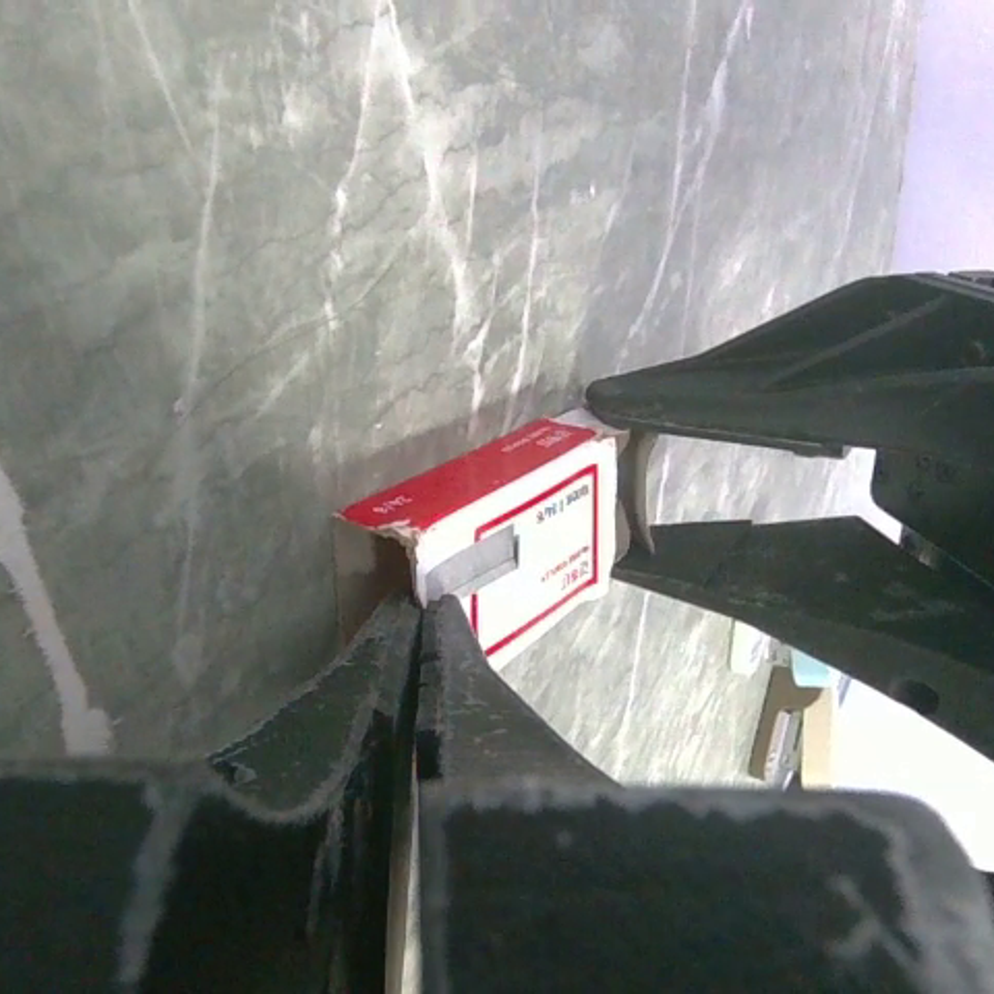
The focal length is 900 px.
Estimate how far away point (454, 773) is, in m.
0.076
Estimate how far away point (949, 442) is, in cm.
16.3
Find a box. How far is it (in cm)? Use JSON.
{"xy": [489, 529], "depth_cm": 15.5}
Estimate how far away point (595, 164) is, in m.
0.196
